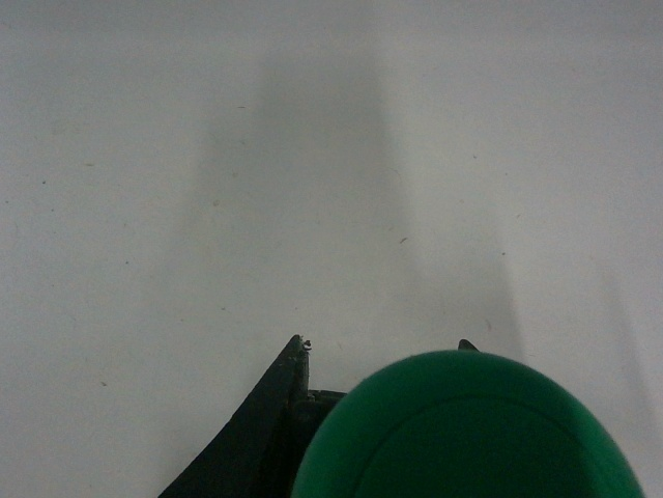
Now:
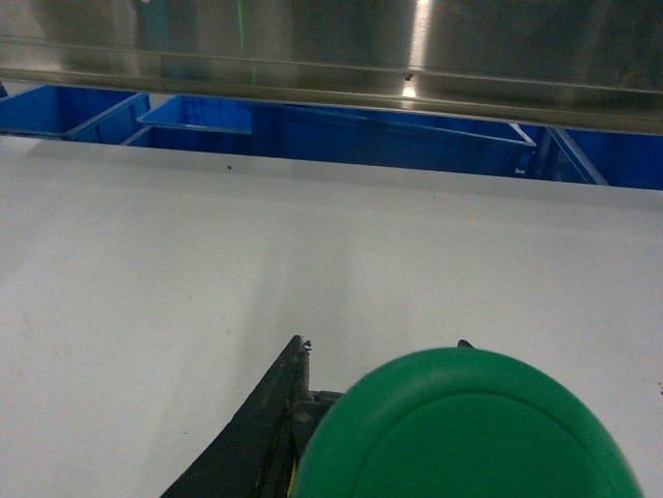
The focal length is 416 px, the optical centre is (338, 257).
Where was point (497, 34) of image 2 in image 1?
out of view
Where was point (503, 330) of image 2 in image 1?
[625, 317]
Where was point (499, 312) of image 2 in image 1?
[613, 270]
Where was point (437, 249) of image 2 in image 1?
[466, 115]
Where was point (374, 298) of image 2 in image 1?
[326, 264]
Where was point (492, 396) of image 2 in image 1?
on the gripper
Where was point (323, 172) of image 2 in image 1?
out of view
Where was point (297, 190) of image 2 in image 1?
out of view
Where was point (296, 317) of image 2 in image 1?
[144, 342]
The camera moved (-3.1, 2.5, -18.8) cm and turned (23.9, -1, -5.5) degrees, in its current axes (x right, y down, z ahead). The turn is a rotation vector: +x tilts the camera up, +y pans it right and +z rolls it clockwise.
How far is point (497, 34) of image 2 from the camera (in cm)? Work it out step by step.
In image 1: out of view, so can't triangulate
Estimated depth ≈ 30.3 cm
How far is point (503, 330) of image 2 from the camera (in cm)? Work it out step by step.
In image 1: (625, 317)
Lens distortion: small
Corrected for the turn = (625, 317) rotated by (-23.9, 1, 5.5) degrees = (674, 557)
Disparity in y = 557 - 330 = 227 px
Pixels from centre = 557 - 257 = 300 px
Depth = (focal length · move down - pixels from centre · move ahead) / disparity = (416 · 2.5 - 300 · (-18.8)) / 227 = (1040 - (-5640)) / 227 = 6680 / 227 = 29.4 cm
